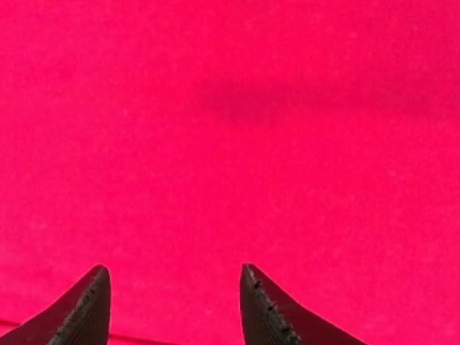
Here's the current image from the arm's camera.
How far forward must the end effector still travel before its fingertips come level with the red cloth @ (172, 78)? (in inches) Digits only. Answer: 3.9
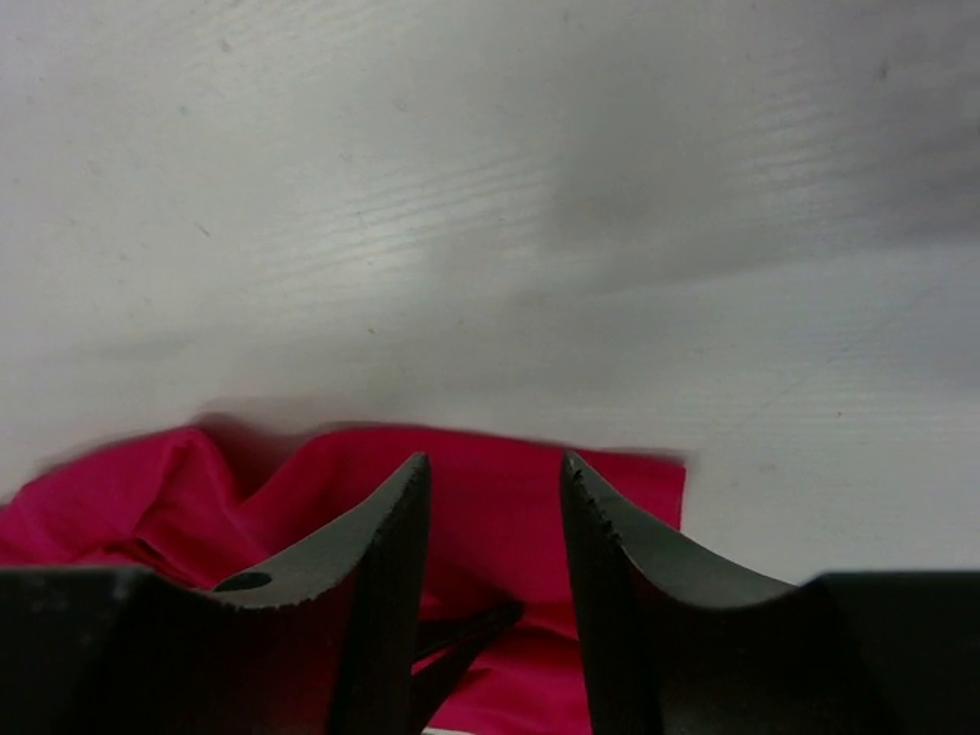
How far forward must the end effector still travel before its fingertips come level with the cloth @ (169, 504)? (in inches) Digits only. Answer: 2.8
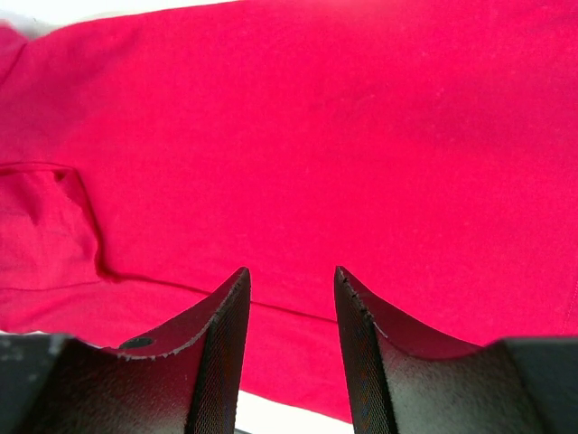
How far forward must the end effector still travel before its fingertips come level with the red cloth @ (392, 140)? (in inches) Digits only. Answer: 4.4
